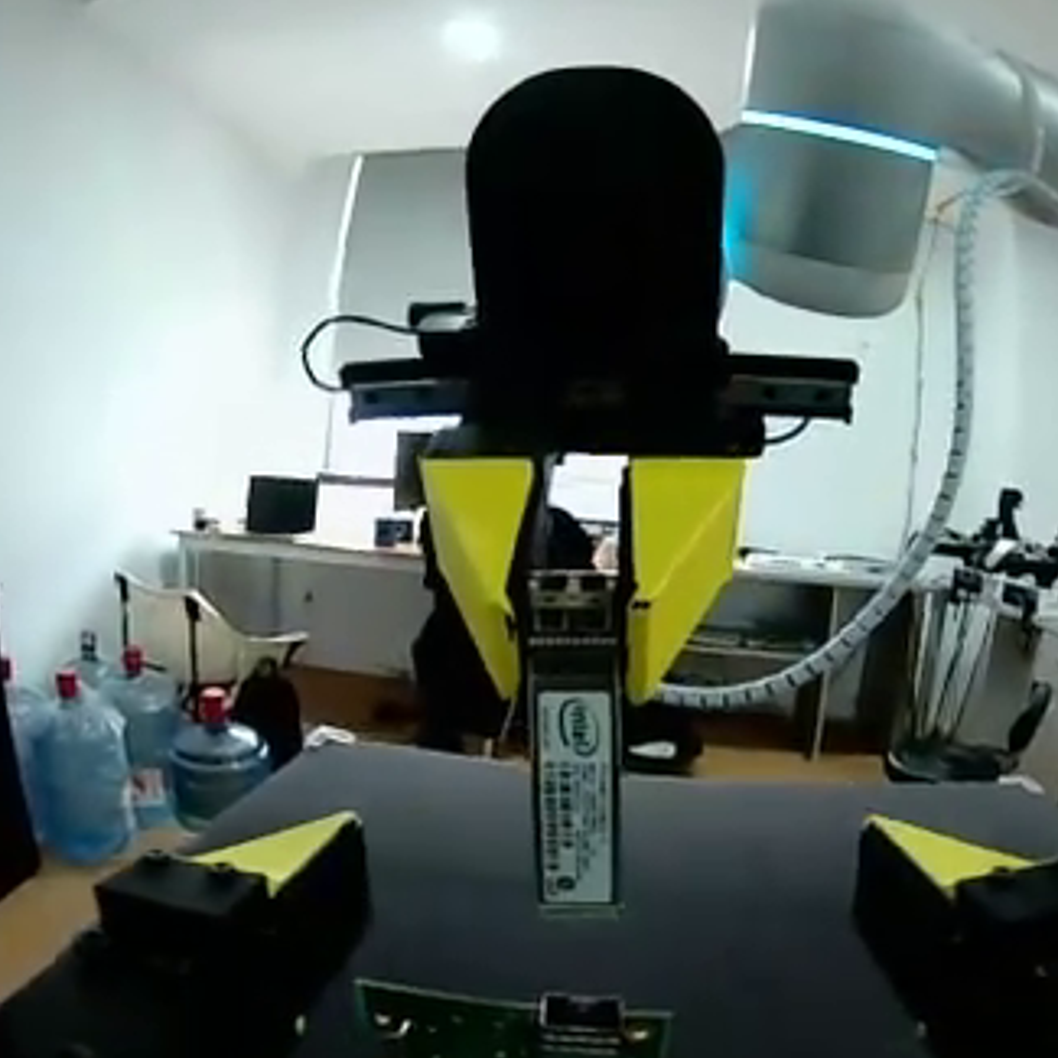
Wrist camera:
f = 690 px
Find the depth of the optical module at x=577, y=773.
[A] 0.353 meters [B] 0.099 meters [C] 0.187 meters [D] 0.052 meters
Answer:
[B] 0.099 meters
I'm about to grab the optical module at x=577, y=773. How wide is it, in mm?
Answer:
14 millimeters.
